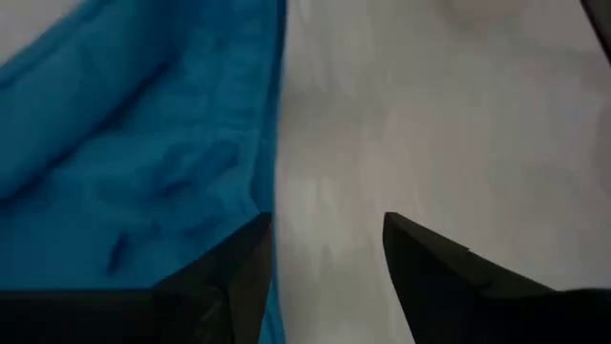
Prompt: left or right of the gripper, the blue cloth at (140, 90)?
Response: left

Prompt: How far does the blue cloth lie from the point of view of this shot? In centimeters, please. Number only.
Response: 19.7

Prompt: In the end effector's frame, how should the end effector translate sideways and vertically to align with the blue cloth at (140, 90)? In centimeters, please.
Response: 11.8 to the left, 3.9 up

